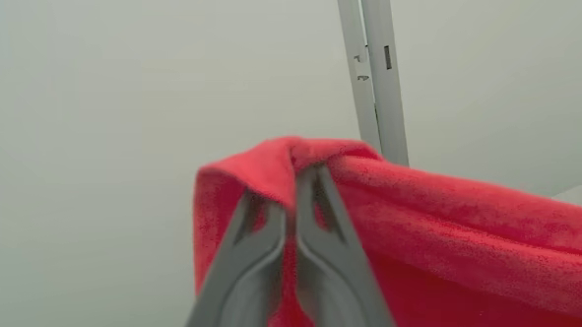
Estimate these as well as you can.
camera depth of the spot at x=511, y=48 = 30 inches
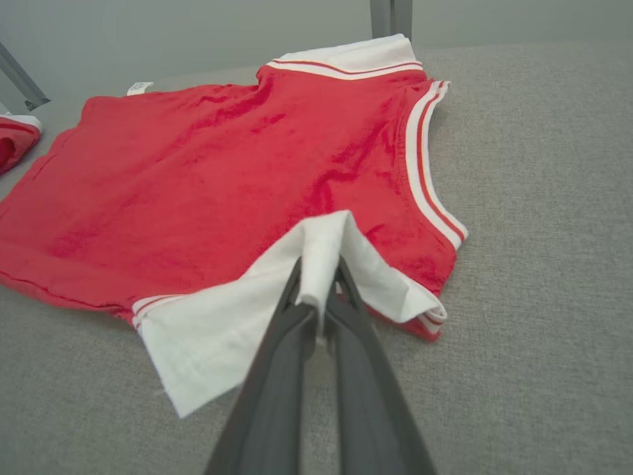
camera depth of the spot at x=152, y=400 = 7 inches
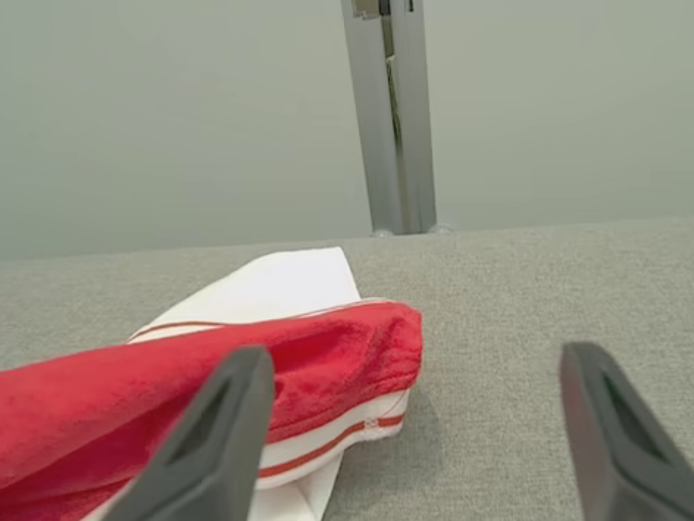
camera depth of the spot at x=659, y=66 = 28 inches
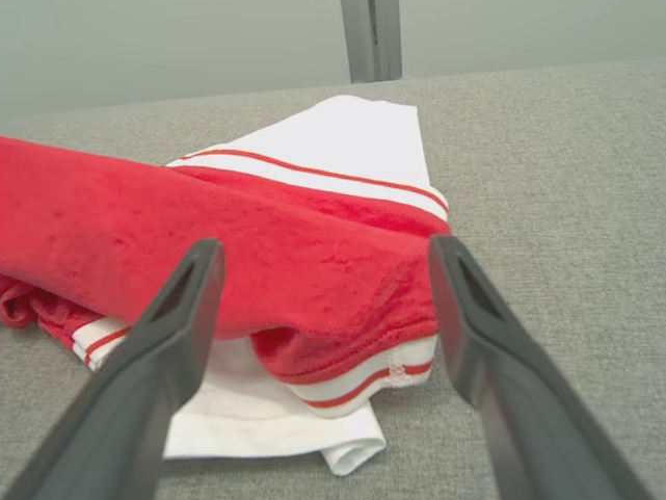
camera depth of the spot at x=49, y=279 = 8 inches
